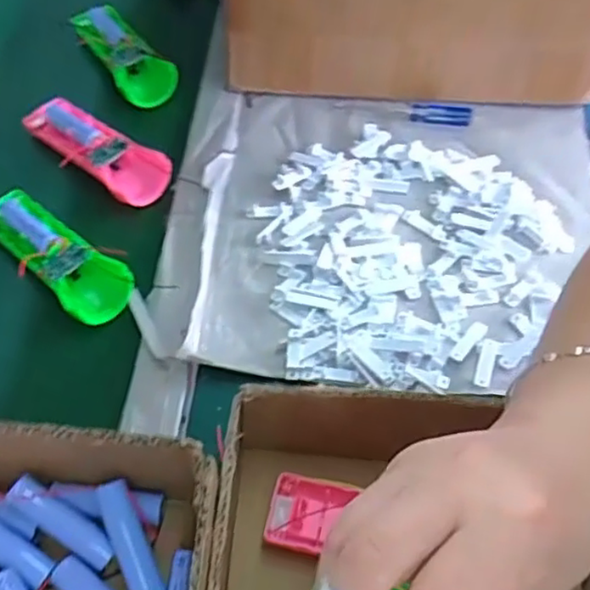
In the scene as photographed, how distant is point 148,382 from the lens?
1.450 feet

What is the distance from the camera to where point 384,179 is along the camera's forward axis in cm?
56.3

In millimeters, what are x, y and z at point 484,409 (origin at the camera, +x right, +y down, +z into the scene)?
(102, 64, 354)

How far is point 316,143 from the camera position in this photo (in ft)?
1.913

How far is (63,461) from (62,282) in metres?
0.183

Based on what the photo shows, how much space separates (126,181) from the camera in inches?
21.56

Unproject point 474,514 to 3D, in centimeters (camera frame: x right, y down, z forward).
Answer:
(5.4, 6.8, 19.5)

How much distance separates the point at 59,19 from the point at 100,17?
242mm

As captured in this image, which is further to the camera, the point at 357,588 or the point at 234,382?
the point at 234,382

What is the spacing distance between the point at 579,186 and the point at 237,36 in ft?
1.026

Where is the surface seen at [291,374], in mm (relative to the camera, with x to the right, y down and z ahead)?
(-3, 57, 444)

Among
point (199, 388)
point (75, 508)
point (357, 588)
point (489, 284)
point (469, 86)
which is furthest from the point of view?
point (469, 86)

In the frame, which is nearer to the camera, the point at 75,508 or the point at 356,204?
the point at 75,508

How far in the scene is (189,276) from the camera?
49.8 cm

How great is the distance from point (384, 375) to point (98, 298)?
0.725ft

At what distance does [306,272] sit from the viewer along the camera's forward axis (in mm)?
500

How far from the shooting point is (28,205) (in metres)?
0.518

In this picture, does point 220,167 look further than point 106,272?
Yes

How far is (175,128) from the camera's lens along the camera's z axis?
29.70 inches

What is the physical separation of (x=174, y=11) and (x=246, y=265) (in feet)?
1.322

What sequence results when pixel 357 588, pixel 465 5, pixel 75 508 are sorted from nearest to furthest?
pixel 357 588 → pixel 75 508 → pixel 465 5

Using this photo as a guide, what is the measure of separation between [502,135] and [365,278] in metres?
0.203

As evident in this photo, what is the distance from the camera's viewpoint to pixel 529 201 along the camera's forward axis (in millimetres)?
540
